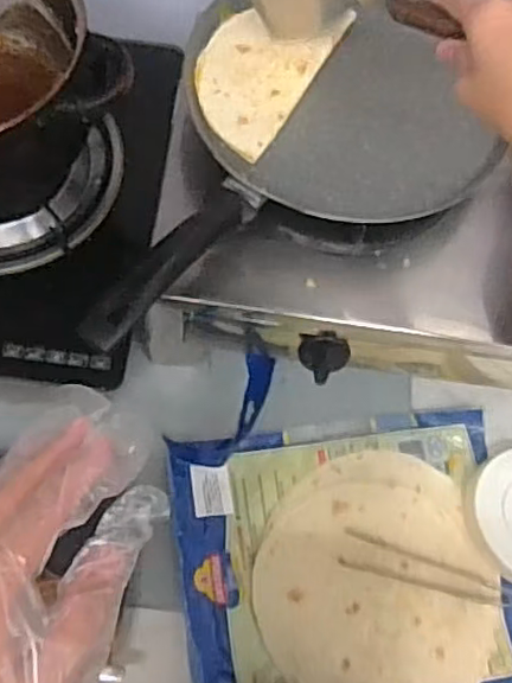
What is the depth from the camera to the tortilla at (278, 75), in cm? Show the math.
Edges: (348, 18), (252, 164)
Real size across the view: about 14.9 cm
Apparent size = sqrt((348 - 252)^2 + (164 - 18)^2) = 175 px
Focal length: about 730 px
Depth = focal length * real size / apparent size = 730 * 14.9 / 175 = 62.2 cm
